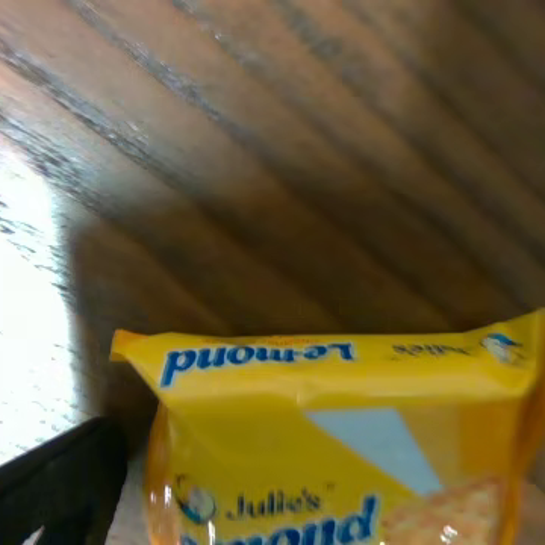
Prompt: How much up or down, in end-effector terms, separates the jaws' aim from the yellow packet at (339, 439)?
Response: 1.4 centimeters up.

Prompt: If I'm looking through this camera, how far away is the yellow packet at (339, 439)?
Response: 7.8 centimeters.

